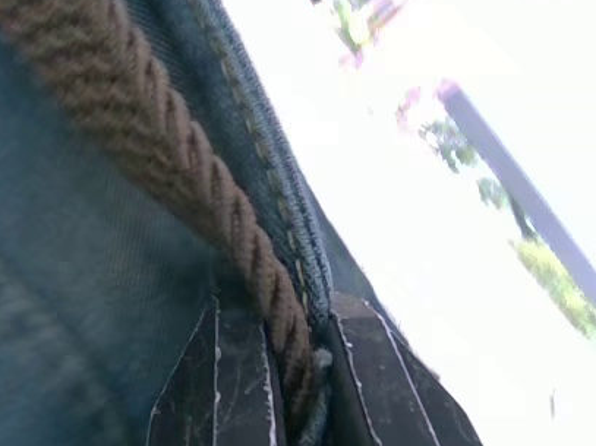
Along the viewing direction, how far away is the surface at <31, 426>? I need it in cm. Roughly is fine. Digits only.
9
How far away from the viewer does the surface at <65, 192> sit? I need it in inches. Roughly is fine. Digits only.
4
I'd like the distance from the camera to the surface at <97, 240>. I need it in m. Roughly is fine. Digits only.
0.11
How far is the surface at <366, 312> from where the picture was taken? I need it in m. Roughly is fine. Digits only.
0.08
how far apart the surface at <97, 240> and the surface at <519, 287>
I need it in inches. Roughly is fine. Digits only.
18
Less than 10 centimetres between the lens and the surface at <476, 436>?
yes
